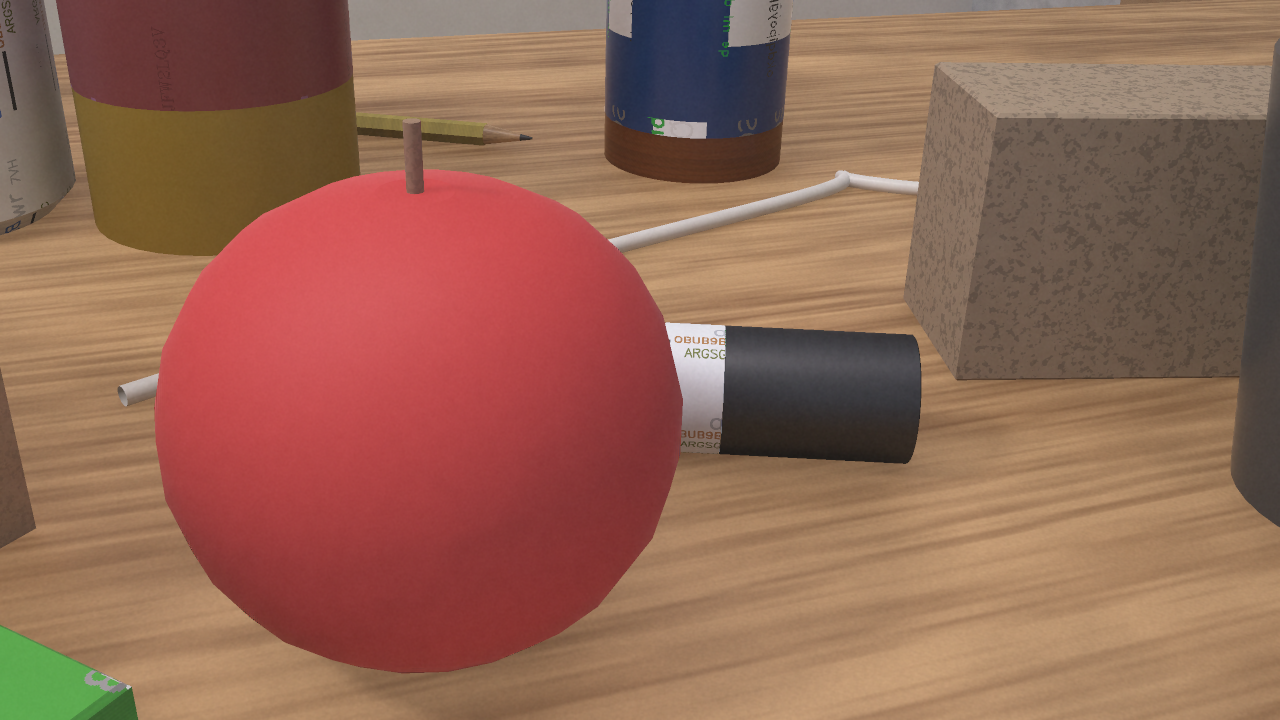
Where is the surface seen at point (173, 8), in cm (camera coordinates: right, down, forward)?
(-11.6, -8.7, 31.2)

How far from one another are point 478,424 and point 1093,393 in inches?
6.98

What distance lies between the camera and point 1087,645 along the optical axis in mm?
206

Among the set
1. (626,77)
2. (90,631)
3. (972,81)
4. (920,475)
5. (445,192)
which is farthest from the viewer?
(626,77)

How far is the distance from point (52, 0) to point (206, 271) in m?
2.724

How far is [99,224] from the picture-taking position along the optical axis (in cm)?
35.4

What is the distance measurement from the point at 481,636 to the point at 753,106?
10.49 inches

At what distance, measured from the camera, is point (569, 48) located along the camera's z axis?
57.1cm

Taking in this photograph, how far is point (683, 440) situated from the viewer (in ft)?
0.809

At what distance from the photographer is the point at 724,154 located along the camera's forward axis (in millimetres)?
405

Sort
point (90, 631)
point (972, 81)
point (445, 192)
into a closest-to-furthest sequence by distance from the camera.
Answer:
point (445, 192)
point (90, 631)
point (972, 81)

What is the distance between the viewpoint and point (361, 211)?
0.173 meters

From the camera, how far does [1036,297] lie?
280 mm

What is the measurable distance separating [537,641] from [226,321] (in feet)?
0.205

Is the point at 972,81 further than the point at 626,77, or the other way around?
the point at 626,77

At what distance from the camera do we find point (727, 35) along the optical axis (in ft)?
1.272

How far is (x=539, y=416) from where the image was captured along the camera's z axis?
161 millimetres

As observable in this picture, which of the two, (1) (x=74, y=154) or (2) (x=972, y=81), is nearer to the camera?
(2) (x=972, y=81)

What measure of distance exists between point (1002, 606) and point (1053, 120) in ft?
0.348

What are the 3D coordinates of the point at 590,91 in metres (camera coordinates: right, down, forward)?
(-0.020, -0.108, 0.506)

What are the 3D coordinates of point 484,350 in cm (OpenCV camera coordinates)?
(-2.0, -0.1, 16.0)

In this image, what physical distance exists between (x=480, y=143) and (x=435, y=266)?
280 millimetres

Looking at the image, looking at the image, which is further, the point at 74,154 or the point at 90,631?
the point at 74,154
